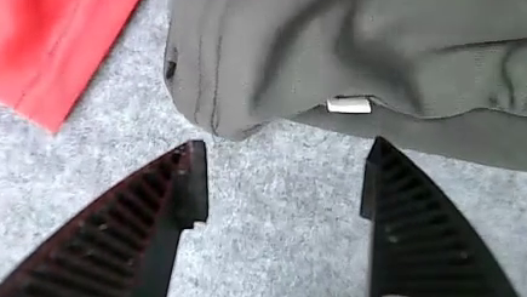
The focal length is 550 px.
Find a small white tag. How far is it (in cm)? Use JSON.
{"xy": [351, 104], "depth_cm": 21.3}
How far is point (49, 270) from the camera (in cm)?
8.7
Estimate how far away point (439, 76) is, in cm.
20.9
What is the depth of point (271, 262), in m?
0.246
